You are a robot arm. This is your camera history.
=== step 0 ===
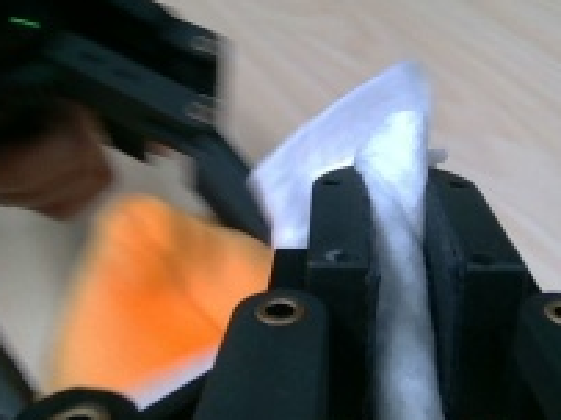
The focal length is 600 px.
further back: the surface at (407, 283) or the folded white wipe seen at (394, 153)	the folded white wipe seen at (394, 153)
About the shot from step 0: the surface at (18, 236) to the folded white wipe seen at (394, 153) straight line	0.25 metres
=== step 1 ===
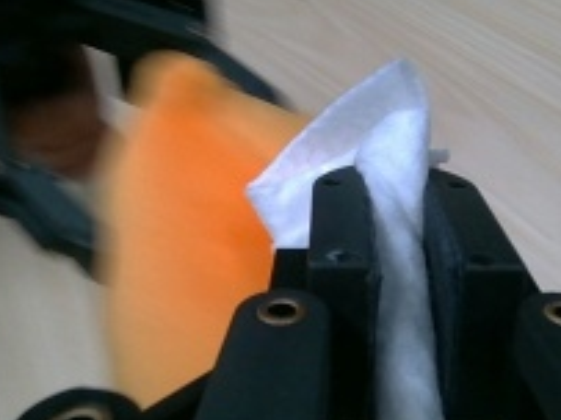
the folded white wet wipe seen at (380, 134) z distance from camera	0.12 metres
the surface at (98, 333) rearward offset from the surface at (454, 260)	0.20 metres
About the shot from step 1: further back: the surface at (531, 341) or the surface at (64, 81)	the surface at (64, 81)
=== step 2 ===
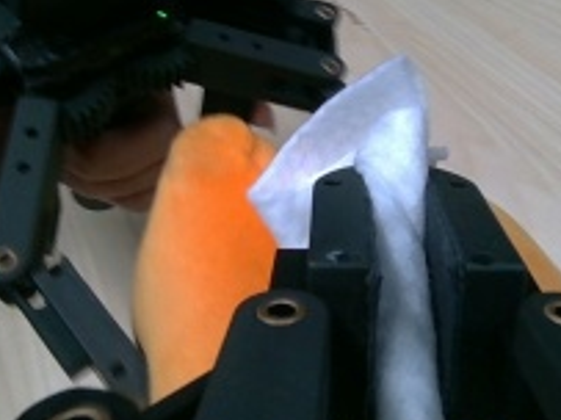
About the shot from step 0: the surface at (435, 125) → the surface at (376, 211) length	0.21 metres
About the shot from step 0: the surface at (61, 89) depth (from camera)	0.17 metres
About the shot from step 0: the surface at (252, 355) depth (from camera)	0.06 metres
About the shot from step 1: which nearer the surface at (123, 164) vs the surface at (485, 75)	the surface at (123, 164)
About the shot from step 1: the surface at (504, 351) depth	0.07 metres
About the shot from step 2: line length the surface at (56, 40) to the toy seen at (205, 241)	0.08 metres
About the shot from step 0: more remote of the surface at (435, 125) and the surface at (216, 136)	the surface at (435, 125)
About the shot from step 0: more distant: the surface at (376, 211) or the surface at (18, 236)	the surface at (18, 236)
